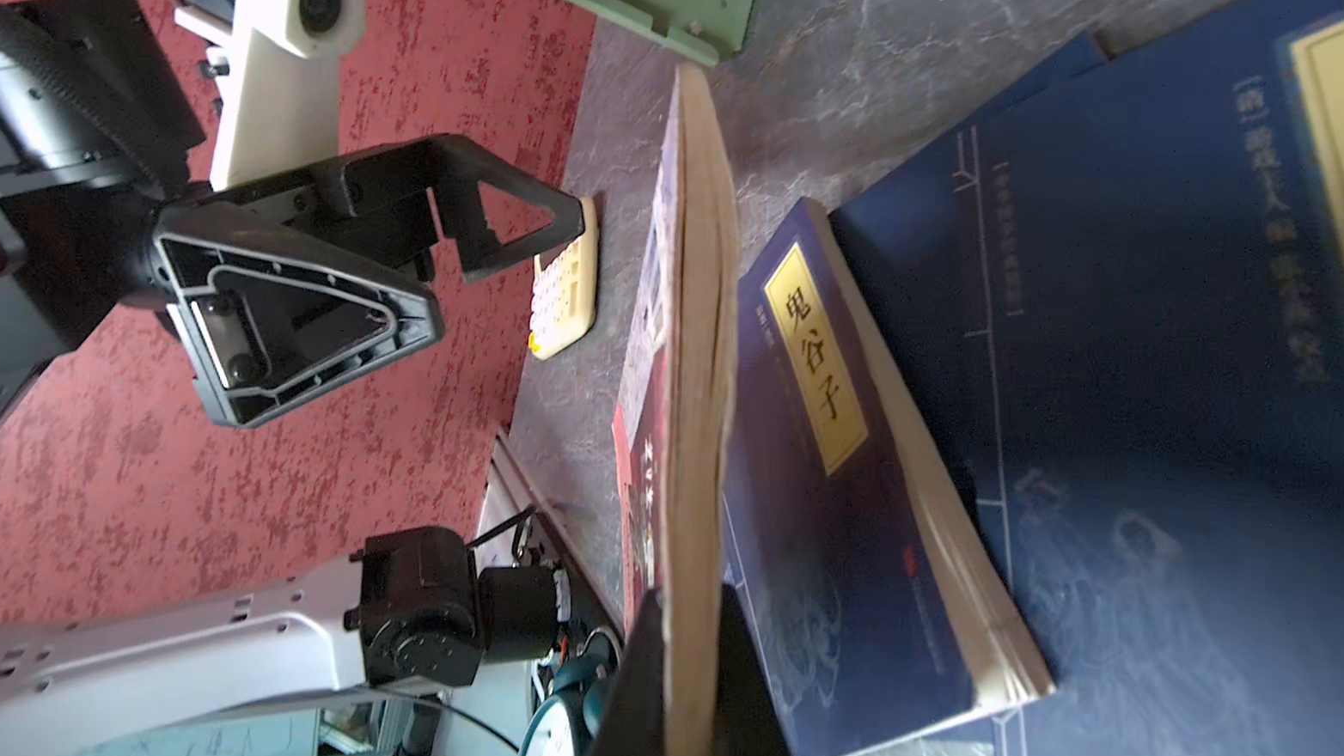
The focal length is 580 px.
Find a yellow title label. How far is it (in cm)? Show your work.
Location: (793, 295)
Opposite edges: (782, 261), (849, 456)
Size in the image = sqrt((849 - 782)^2 + (456 - 261)^2) = 206 px
Physical size ≈ 8.9 cm
Depth = focal length * physical size / size in the image = 580 * 8.9 / 206 = 25.1 cm
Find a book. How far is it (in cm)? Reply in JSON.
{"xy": [890, 636], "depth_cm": 17.6}
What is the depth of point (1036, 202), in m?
0.179
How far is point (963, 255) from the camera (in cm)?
19.8
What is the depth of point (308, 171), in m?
0.231
